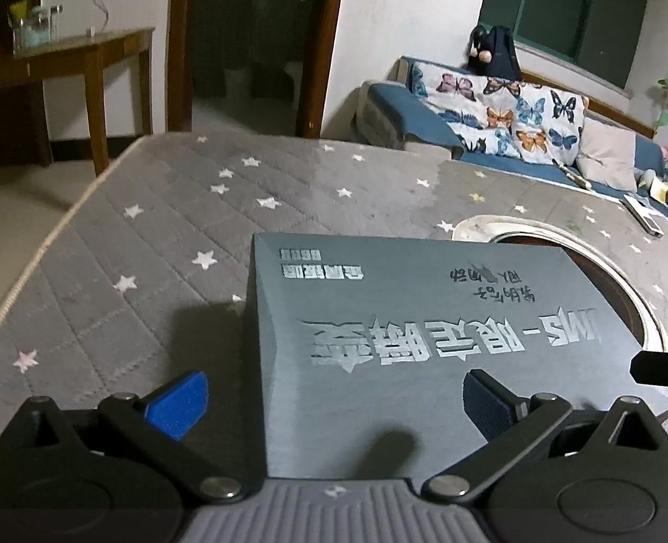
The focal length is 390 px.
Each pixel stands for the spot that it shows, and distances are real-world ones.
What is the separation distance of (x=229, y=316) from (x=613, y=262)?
522 millimetres

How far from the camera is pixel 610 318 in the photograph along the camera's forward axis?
24.4 centimetres

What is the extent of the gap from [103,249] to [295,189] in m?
0.237

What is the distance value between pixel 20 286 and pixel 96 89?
1.165 metres

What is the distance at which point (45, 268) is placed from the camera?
296 mm

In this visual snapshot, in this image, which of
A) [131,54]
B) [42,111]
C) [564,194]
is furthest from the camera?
[42,111]

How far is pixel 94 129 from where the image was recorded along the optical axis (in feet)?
3.785

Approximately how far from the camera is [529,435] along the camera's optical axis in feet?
0.246

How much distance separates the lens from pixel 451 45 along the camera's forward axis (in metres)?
1.819

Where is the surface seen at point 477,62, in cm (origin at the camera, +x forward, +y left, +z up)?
(180.8, -78.2, 114.4)

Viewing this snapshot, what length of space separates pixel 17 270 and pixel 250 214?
137.2cm

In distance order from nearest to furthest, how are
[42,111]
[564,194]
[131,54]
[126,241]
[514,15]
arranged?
[126,241] < [564,194] < [131,54] < [42,111] < [514,15]

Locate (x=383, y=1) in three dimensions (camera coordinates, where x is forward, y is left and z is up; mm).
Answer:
(1643, -254, 1386)

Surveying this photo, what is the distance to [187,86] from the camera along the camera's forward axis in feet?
6.339

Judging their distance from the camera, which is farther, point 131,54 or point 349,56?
point 349,56

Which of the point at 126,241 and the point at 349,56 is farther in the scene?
the point at 349,56

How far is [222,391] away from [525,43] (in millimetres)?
3240

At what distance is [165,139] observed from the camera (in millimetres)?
558

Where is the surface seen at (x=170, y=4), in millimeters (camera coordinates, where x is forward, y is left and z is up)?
(1497, 825, 1351)

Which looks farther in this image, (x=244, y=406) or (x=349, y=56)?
(x=349, y=56)

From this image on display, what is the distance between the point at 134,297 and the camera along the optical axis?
0.952ft

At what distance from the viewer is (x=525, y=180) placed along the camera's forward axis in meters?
0.648

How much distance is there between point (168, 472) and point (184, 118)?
2.295 m
